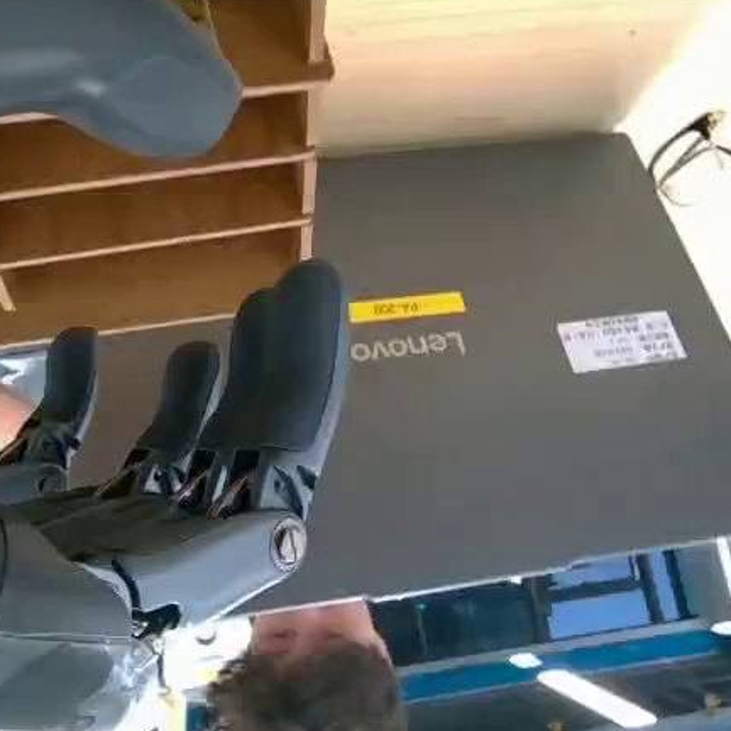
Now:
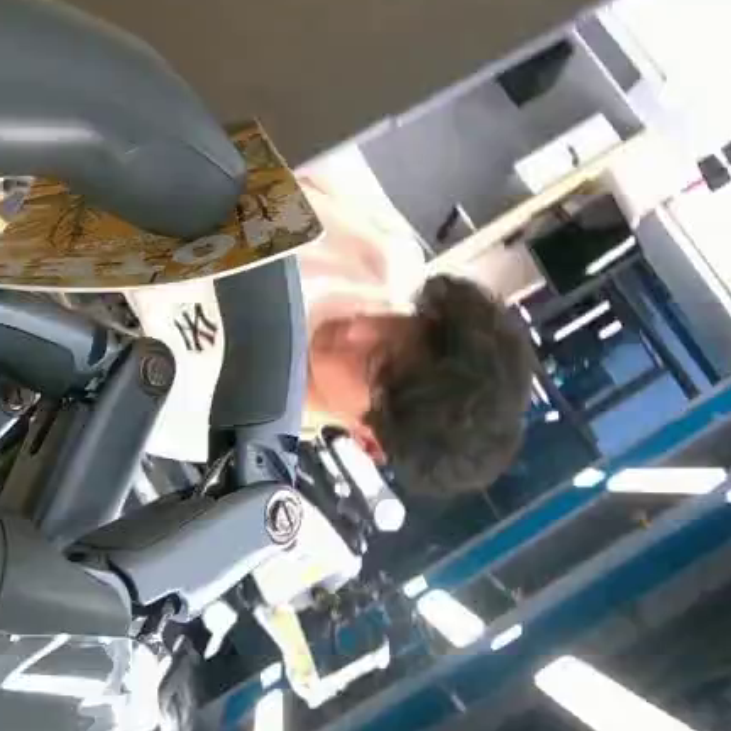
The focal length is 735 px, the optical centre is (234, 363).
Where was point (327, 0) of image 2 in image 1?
[371, 436]
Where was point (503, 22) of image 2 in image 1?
[511, 537]
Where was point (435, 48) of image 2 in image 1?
[442, 536]
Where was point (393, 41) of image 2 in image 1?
[409, 509]
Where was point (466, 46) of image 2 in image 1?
[469, 547]
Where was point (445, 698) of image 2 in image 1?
out of view
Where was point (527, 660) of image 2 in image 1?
out of view
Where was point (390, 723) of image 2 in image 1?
out of view
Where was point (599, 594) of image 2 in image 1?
out of view
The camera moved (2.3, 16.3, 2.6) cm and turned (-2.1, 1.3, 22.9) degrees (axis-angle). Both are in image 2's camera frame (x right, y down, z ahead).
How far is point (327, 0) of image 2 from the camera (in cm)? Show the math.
In image 1: (371, 436)
Lens distortion: small
With the camera's turn undone = (371, 436) rotated by (2.1, -1.3, -22.9) degrees = (366, 354)
Shift in y = 354 - 0 = 354 px
Pixels from centre = 354 - 363 = -9 px
Depth = (focal length × move down - pixels from centre × move ahead) / shift = (735 × 16.3 - (-9) × 2.6) / 354 = (11980.5 - (-23.4)) / 354 = 12003.9 / 354 = 33.9 cm
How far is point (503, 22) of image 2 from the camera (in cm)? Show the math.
In image 1: (511, 537)
Lens distortion: small
With the camera's turn undone = (511, 537) rotated by (2.1, -1.3, -22.9) degrees = (531, 392)
Shift in y = 392 - 22 = 370 px
Pixels from centre = 392 - 363 = 29 px
Depth = (focal length × move down - pixels from centre × move ahead) / shift = (735 × 16.3 - 29 × 2.6) / 370 = (11980.5 - 75.4) / 370 = 11905.1 / 370 = 32.2 cm
